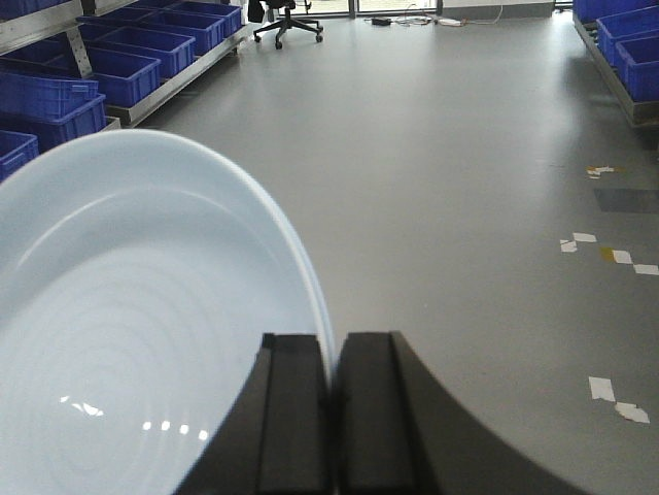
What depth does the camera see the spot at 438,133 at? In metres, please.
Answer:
2.54m
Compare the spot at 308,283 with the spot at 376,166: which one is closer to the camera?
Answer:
The spot at 308,283
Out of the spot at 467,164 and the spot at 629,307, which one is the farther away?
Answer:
The spot at 467,164
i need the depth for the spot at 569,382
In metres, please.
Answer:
1.26m
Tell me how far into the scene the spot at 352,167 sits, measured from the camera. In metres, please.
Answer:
2.33m
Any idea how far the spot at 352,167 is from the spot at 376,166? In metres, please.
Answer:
0.11m
